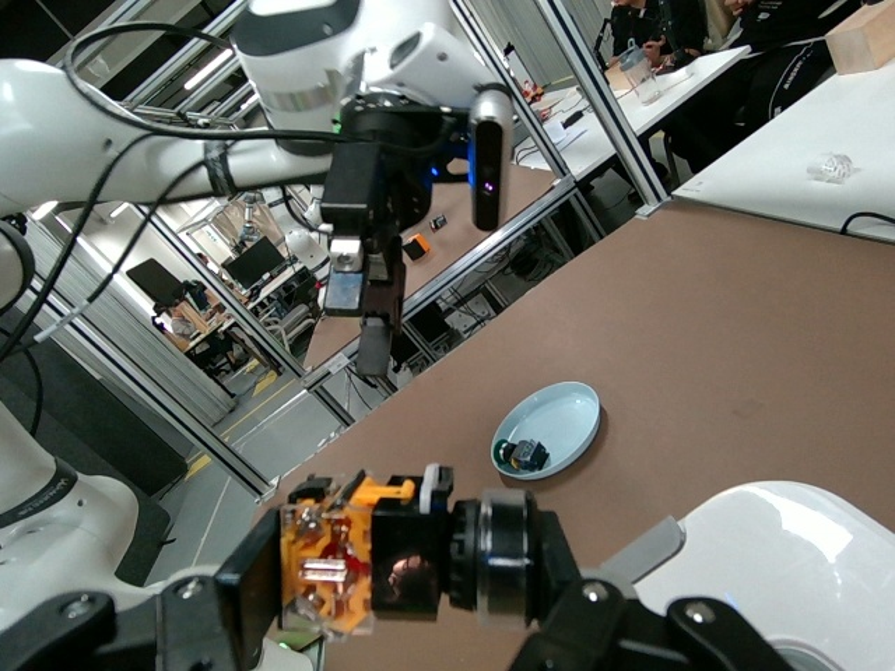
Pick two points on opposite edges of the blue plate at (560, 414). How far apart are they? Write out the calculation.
Actual size ~ 18.2 cm
Edge pixels: (499, 473), (593, 391)
Size in pixels = sqrt((593 - 499)**2 + (473 - 391)**2) = 125 px
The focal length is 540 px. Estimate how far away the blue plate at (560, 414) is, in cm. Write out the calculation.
Distance from the camera = focal length * actual size / size in pixels = 540 * 18.2 / 125 = 78.6 cm
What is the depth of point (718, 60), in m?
1.82
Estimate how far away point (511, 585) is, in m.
0.13
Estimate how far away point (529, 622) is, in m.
0.13
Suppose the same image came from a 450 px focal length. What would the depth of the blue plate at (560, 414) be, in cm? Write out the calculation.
Distance from the camera = focal length * actual size / size in pixels = 450 * 18.2 / 125 = 65.5 cm
